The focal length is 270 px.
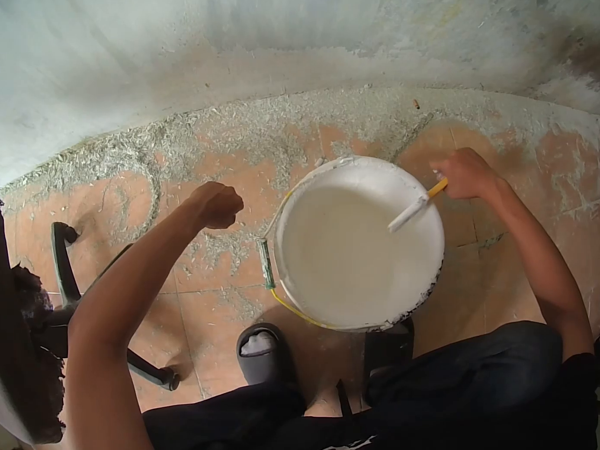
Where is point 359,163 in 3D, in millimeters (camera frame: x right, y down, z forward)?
(100, -103, 428)

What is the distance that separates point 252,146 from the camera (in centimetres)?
63.0

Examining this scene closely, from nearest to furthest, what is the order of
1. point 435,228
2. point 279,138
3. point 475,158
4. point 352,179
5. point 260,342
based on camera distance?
1. point 475,158
2. point 435,228
3. point 352,179
4. point 260,342
5. point 279,138

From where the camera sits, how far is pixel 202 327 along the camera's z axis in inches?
22.64

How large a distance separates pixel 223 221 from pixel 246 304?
0.235m

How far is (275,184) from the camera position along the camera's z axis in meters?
0.622

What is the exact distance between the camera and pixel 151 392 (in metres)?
0.544

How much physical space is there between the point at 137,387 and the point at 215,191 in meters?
0.623

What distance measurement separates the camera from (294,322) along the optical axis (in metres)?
0.585

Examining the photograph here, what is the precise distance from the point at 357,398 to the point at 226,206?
1.824 ft

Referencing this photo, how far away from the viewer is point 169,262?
1.006 ft

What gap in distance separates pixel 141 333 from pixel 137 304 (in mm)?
454

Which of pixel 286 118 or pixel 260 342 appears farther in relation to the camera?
pixel 286 118

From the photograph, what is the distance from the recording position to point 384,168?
1.412 ft

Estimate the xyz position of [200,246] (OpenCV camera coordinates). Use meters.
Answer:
(-0.237, 0.052, 0.599)

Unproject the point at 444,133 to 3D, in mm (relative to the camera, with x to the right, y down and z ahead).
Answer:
(415, -260, 649)

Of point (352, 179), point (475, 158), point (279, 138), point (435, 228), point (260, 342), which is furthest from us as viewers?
point (279, 138)

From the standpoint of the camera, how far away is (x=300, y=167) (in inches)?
24.69

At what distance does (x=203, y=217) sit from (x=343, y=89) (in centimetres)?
51.4

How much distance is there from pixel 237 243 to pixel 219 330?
0.214 metres

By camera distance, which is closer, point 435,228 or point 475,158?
point 475,158

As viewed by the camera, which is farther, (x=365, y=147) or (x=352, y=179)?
(x=365, y=147)

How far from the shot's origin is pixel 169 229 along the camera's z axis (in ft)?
1.026
